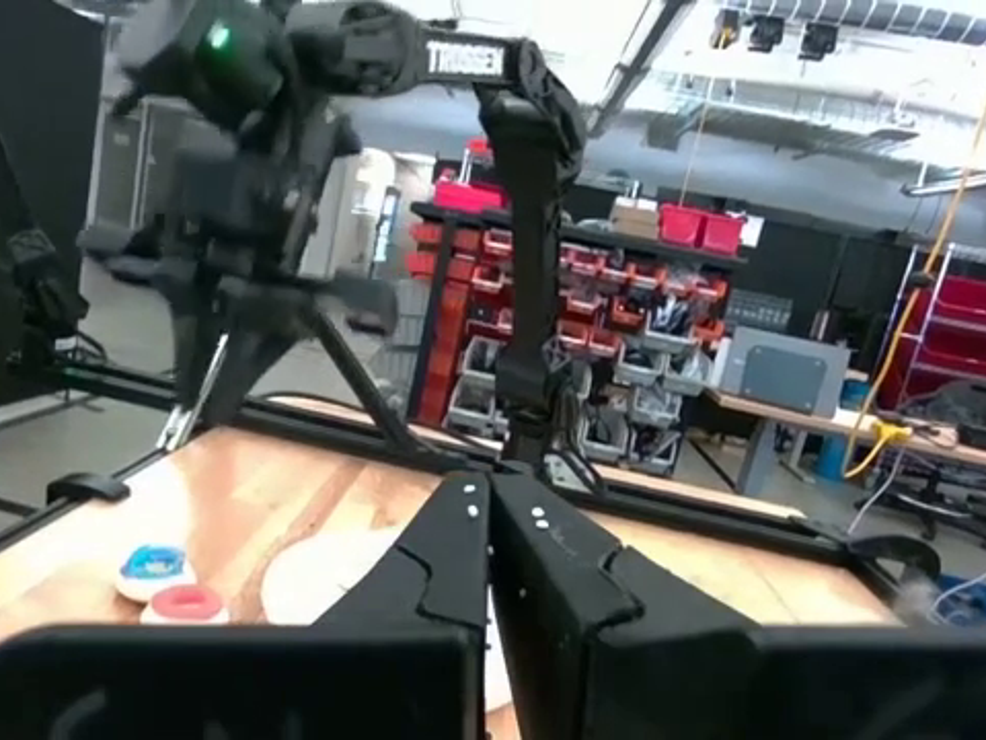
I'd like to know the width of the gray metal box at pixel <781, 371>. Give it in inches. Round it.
9 in
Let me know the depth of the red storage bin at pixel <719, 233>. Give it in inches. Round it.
84 in
